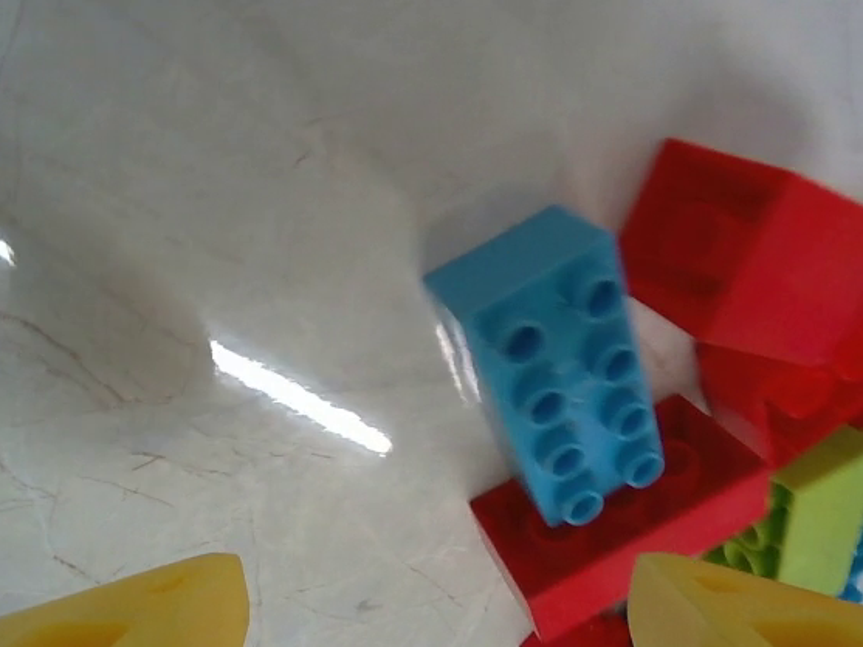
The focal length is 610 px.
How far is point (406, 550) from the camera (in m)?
0.15
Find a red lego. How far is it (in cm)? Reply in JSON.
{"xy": [567, 573], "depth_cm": 13.1}
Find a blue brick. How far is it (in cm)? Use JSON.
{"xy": [536, 297], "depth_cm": 10.6}
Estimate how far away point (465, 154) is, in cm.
10.9
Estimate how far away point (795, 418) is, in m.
0.15
